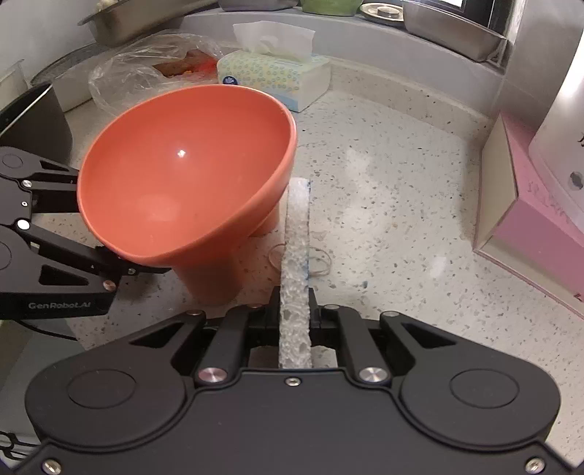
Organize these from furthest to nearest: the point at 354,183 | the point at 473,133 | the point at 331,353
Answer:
the point at 473,133
the point at 354,183
the point at 331,353

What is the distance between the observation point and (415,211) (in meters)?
0.224

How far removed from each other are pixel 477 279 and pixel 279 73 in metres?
0.297

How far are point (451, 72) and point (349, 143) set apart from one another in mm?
174

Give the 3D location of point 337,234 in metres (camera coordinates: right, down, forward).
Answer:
(0.034, 0.003, 0.208)

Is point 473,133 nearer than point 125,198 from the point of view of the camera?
No

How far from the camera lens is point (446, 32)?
225 millimetres

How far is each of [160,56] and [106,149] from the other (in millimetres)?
317

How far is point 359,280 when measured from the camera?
186mm

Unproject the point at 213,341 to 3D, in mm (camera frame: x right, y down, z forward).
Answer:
(-22, 31, 70)

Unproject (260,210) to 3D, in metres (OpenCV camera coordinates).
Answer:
(-0.014, -0.009, 0.117)

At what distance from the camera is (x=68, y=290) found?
0.093 meters

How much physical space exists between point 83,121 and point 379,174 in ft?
1.559

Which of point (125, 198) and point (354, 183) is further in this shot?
point (354, 183)

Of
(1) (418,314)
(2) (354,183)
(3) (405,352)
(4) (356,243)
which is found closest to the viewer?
(3) (405,352)

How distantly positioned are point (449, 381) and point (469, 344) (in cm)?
1.8

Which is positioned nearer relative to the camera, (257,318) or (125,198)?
(257,318)

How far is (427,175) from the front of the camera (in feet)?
0.831

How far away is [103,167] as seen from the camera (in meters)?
0.149

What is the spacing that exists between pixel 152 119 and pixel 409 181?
0.766ft

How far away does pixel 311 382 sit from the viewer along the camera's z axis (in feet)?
0.180

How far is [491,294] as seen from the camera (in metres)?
0.175

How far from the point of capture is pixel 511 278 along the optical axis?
182mm
